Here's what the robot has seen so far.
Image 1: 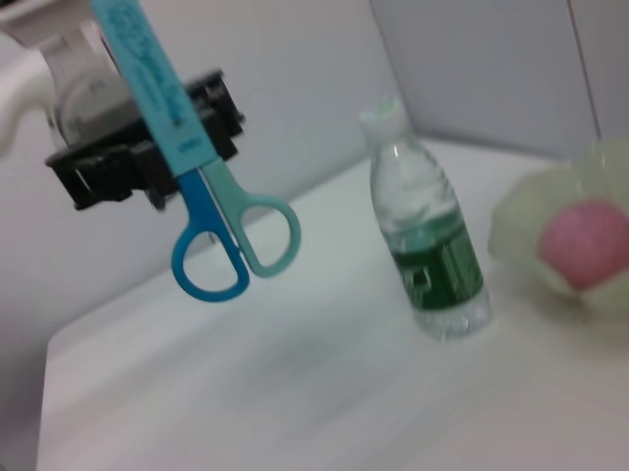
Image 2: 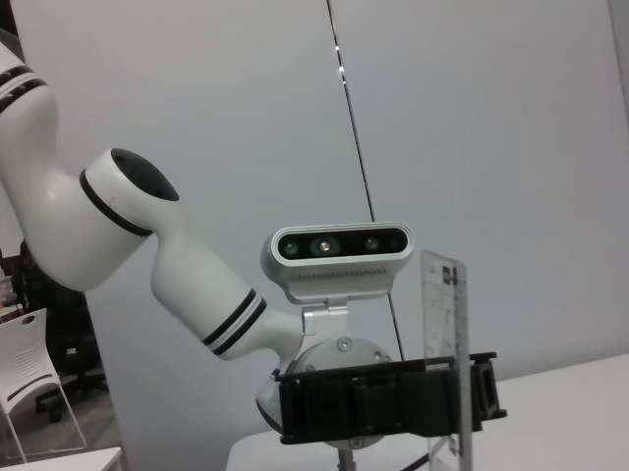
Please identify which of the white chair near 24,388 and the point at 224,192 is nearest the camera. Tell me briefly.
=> The point at 224,192, it seems.
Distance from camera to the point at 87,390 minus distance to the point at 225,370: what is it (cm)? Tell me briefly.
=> By about 349.2 centimeters.
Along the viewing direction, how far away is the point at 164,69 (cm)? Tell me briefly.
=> 78.8 centimeters.
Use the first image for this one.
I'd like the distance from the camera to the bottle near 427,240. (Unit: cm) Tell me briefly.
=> Around 41.7 centimeters.
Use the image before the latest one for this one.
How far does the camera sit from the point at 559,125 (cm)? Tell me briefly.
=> 63.2 centimeters from the camera.
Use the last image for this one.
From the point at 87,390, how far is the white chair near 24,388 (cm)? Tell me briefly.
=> Straight line: 188.3 centimeters.
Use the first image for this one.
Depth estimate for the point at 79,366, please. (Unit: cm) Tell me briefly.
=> Roughly 67.8 centimeters.
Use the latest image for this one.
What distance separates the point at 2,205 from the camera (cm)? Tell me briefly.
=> I'd estimate 373.2 centimeters.
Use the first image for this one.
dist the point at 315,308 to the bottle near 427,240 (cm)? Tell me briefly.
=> About 19.3 centimeters apart.
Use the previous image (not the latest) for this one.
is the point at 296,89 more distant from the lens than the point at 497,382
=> Yes.
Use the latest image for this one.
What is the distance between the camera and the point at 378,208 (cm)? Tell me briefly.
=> Maybe 81.8 centimeters.
